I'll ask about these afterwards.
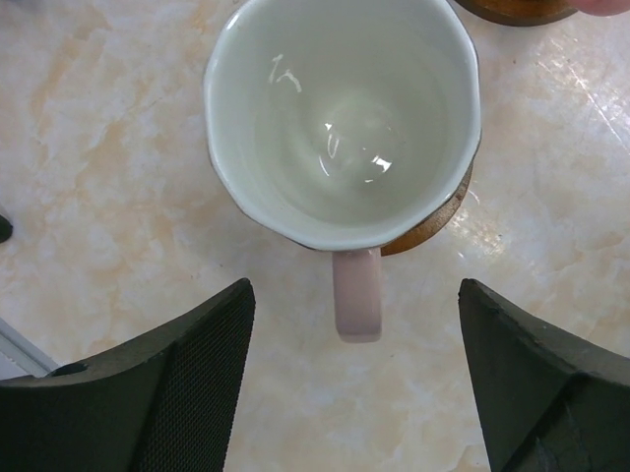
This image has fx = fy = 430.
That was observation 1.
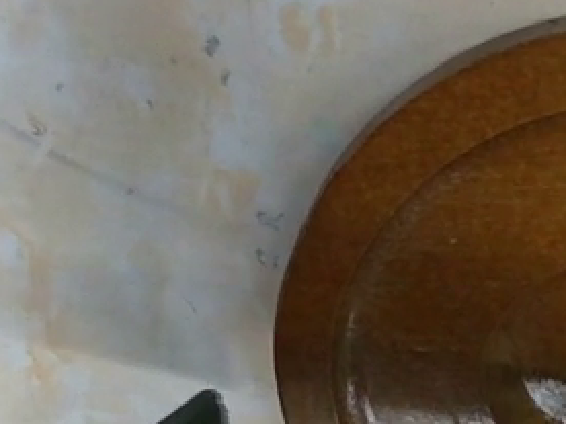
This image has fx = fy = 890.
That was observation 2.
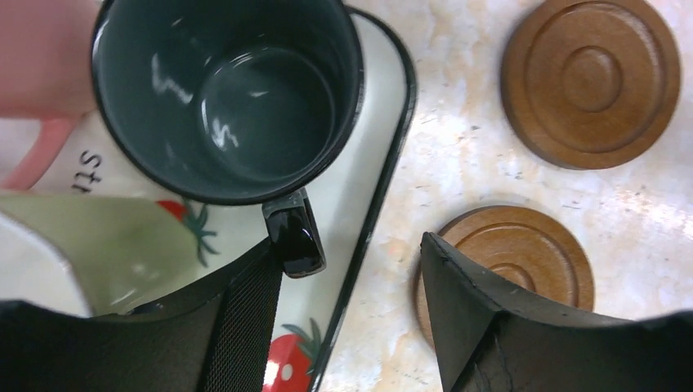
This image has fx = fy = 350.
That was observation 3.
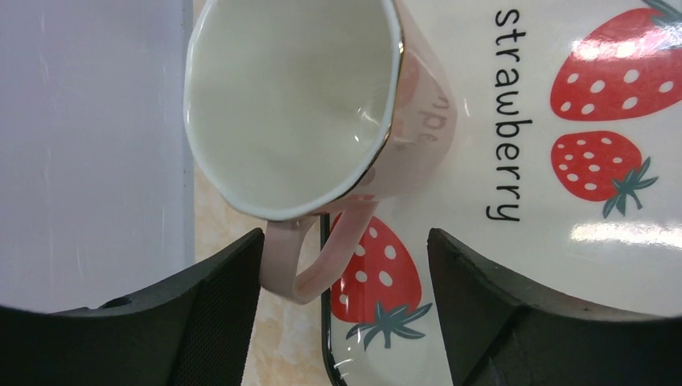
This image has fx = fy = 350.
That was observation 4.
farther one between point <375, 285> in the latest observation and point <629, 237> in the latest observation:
Point <375, 285> in the latest observation.
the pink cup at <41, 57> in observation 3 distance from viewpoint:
6 in.
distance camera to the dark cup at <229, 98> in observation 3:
6 in.
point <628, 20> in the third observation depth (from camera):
8 in.
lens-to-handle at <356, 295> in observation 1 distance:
5 in.
